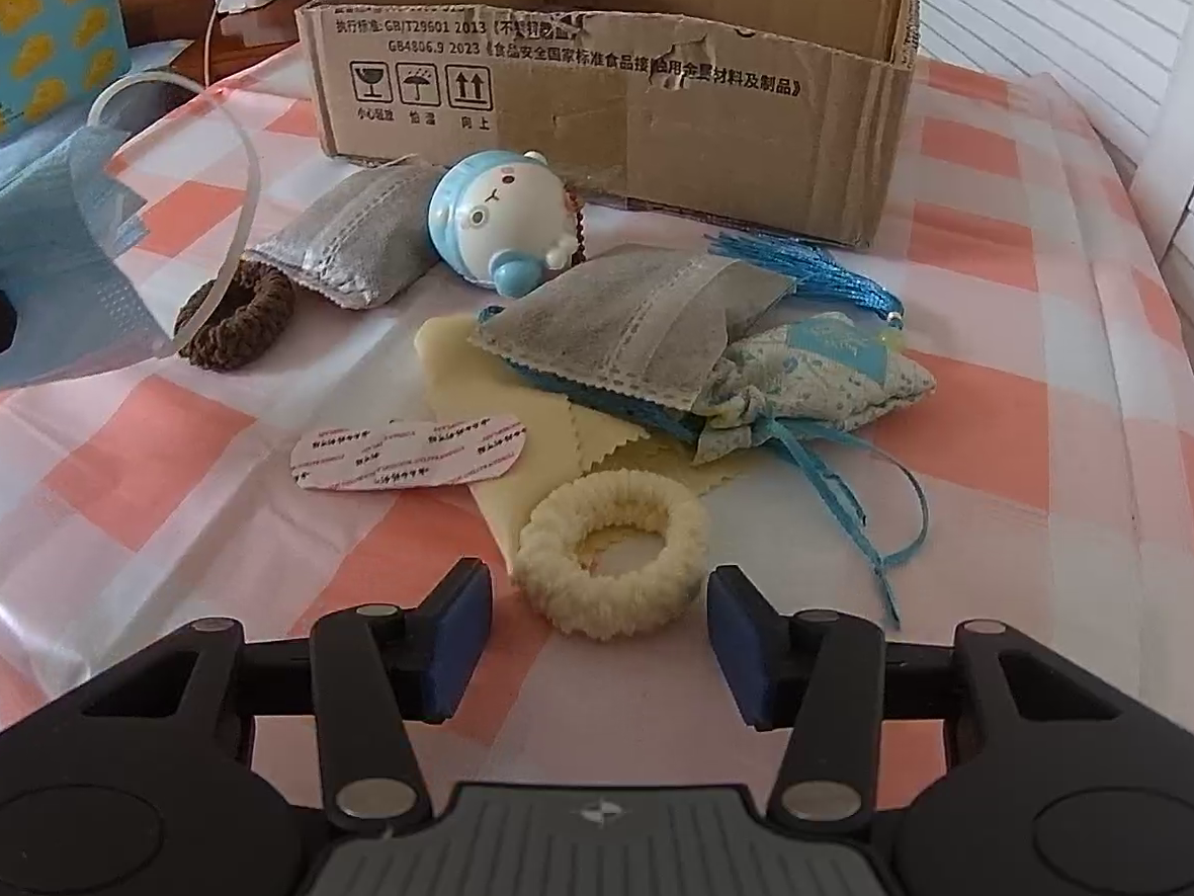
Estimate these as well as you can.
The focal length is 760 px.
In the horizontal range covered by the cream scrunchie and the blue face mask, is the blue face mask at the left or right end?
left
Suppose the blue face mask slid a tiny bit left within the picture. Would its on-screen distance from the cream scrunchie grow?
yes
If this photo were rotated 180 degrees, which would then sit nearer the top edge, the blue face mask or the cream scrunchie?
the cream scrunchie
If the screen darkens row by row starting at the bottom, which of the cream scrunchie or the blue face mask goes dark first?
the cream scrunchie
